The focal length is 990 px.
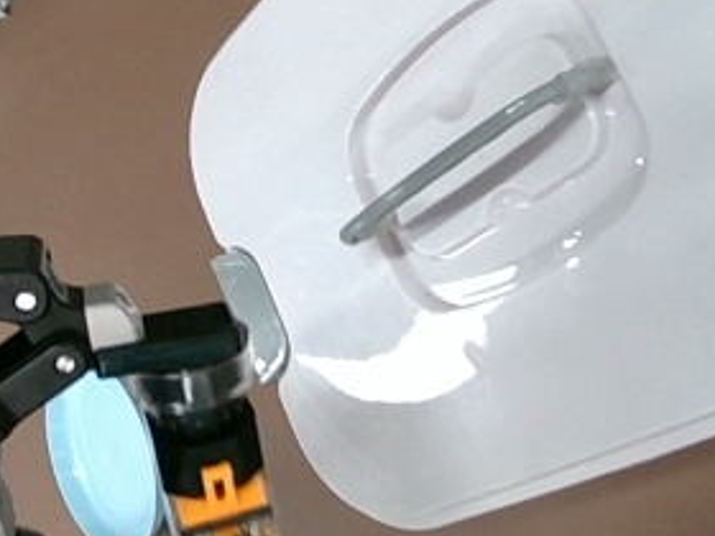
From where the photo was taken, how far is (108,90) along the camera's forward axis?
2.601 feet

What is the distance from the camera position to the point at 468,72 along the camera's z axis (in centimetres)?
36.0

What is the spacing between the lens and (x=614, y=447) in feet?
1.120

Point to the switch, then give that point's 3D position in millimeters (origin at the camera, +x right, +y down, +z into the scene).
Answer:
(215,483), at (-41, 62, 286)

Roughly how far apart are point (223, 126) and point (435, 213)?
0.424ft

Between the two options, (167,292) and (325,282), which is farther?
(167,292)

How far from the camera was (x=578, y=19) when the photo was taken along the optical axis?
324 mm

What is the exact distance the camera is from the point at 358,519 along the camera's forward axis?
0.667 metres

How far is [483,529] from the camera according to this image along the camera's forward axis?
1.938 ft

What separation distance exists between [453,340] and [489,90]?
0.315ft

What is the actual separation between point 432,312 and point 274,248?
0.296ft

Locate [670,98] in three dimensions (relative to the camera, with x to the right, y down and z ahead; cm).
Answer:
(9.6, -5.3, 30.6)

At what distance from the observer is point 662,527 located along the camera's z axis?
0.506m

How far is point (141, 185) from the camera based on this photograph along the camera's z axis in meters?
0.780

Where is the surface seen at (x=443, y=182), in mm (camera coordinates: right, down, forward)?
(32, -32, 374)

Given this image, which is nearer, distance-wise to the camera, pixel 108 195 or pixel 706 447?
pixel 706 447

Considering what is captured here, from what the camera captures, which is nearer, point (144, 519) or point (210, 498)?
point (210, 498)

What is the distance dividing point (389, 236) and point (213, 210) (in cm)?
11.0
